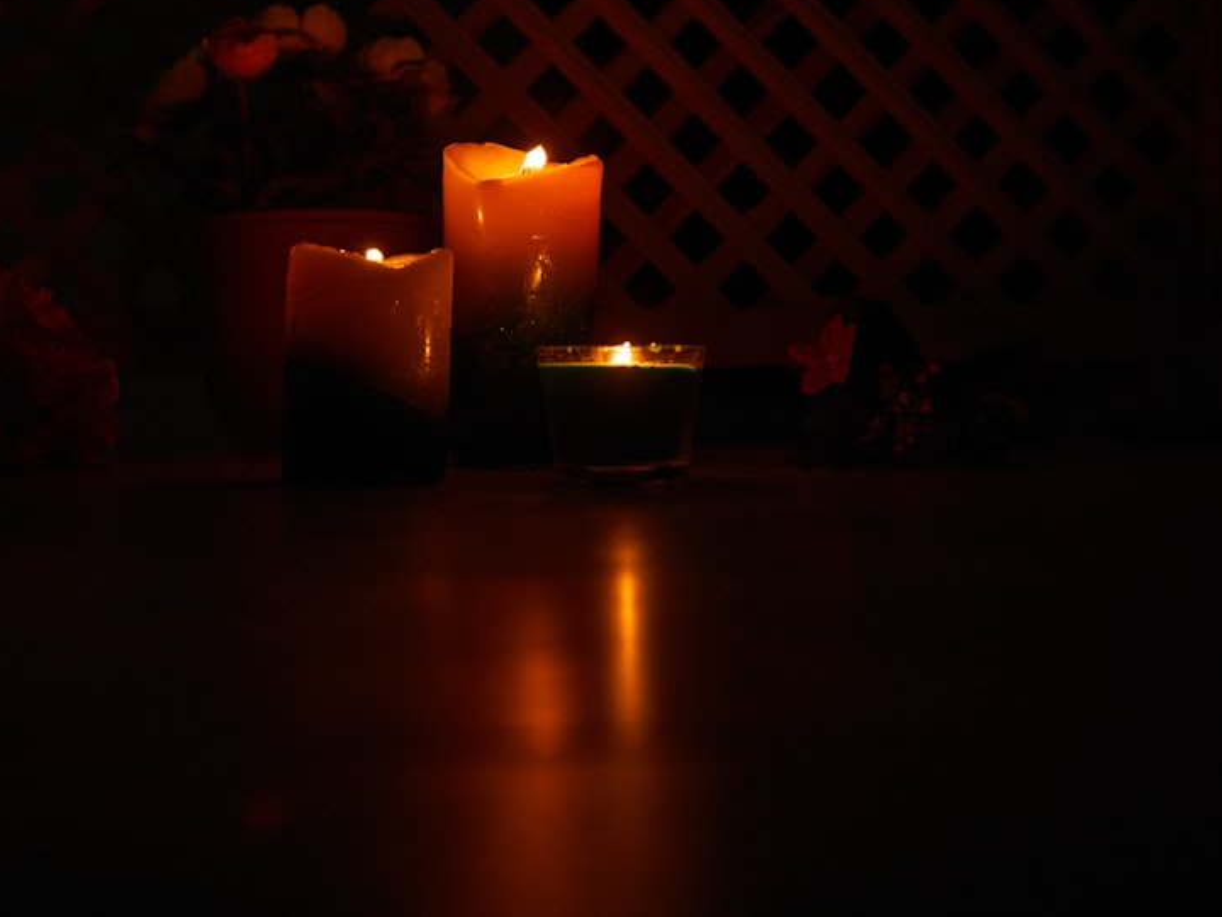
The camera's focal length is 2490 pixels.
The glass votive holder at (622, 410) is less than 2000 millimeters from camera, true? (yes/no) Yes.
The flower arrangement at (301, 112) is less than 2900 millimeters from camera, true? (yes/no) Yes.
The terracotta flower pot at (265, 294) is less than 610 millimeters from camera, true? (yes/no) No.
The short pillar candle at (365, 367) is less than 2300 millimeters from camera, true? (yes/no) Yes.
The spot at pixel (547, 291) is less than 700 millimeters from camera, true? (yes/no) No.
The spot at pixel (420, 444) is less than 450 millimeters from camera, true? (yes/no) No.
